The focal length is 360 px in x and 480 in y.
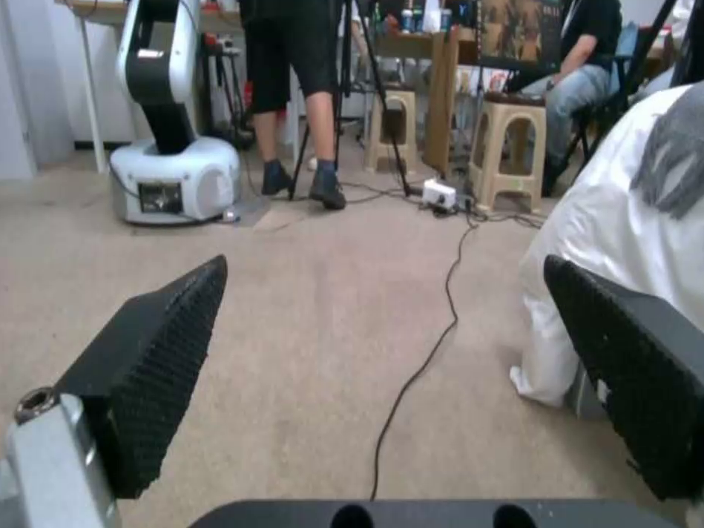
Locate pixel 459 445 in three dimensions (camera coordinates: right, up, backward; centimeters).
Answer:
(22.2, -28.0, -74.5)

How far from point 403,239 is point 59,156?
2185mm

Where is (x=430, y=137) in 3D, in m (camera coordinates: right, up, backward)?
(0.584, 0.704, -2.672)

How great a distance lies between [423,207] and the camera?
1.890 meters

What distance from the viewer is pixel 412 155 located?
244.8cm

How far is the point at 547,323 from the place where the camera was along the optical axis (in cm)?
79.6

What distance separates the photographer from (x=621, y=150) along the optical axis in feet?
2.178

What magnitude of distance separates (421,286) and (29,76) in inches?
90.50

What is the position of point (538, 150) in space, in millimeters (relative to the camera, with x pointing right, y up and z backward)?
(1002, 457, -1930)

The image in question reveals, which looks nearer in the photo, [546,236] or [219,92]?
[546,236]

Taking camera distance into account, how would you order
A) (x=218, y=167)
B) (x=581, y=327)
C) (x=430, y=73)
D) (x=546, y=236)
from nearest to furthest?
(x=581, y=327) < (x=546, y=236) < (x=218, y=167) < (x=430, y=73)

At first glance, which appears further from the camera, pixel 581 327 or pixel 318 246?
pixel 318 246

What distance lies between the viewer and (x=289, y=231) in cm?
158.7

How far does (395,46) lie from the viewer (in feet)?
8.328

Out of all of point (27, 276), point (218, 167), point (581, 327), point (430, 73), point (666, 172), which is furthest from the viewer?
point (430, 73)

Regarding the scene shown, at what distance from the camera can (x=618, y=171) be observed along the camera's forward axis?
2.160 ft

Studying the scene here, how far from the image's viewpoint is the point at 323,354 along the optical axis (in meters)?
0.954

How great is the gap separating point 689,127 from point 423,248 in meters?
0.991

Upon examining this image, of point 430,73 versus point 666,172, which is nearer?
point 666,172

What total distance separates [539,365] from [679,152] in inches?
15.95

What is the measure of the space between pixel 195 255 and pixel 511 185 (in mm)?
1577

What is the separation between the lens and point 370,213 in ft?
5.968

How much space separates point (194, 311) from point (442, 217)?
1.785 m
